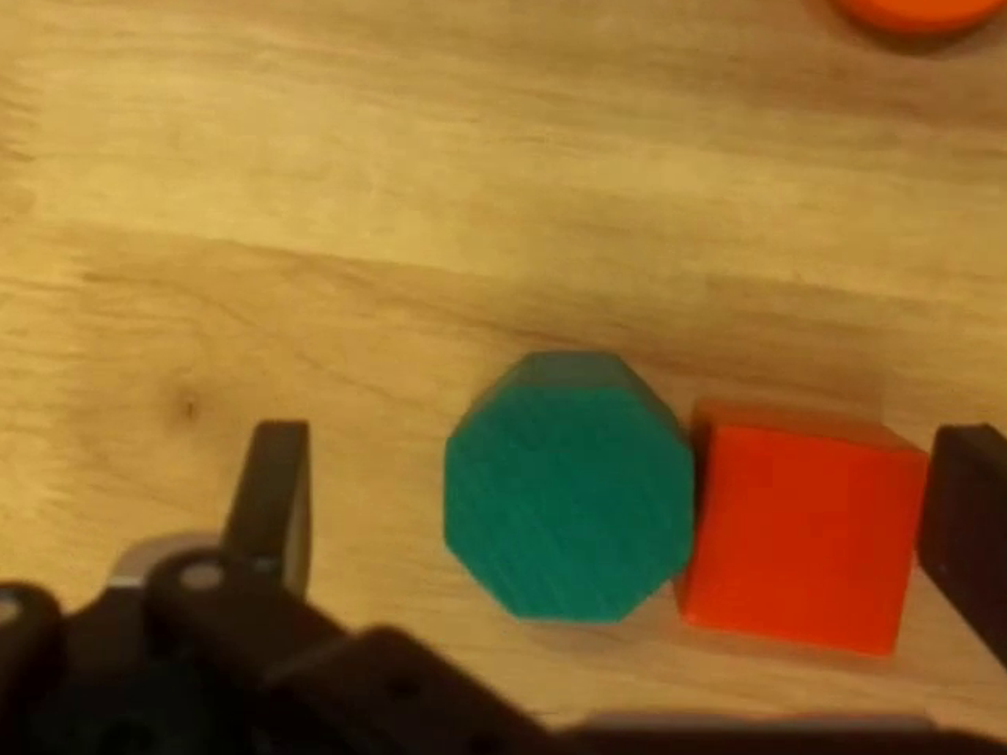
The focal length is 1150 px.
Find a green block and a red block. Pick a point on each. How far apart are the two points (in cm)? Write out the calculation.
Green block: at (565, 452), depth ≈ 16.6 cm
Red block: at (796, 573), depth ≈ 17.5 cm
Offset in the image plane ≈ 4.1 cm
Depth offset = 17.5 - 16.6 = 0.9 cm
Straight-line distance = √(offset in the image plane² + depth offset²) = √(4.1² + 0.9²) = 4.2 cm
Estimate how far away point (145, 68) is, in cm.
21.3
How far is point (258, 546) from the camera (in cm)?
12.5
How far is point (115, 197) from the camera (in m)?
0.216
